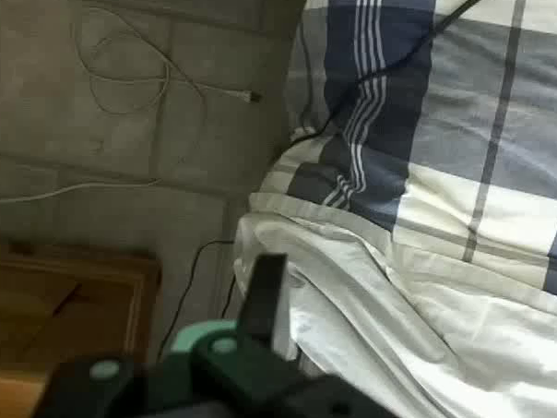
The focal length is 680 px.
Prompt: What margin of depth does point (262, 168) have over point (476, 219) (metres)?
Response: ~0.666 m

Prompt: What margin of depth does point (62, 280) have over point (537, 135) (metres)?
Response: ~0.503 m

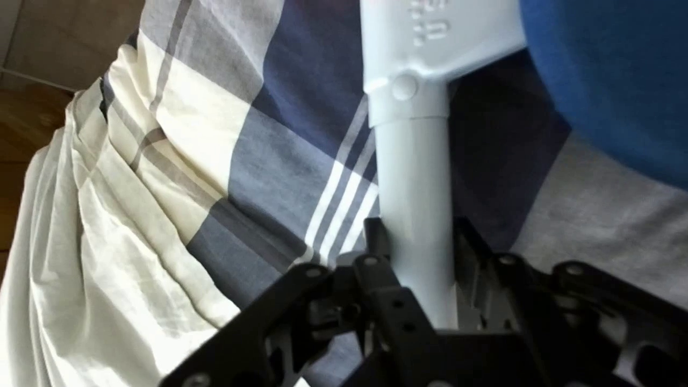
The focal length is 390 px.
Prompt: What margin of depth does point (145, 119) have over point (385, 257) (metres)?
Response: ~0.136 m

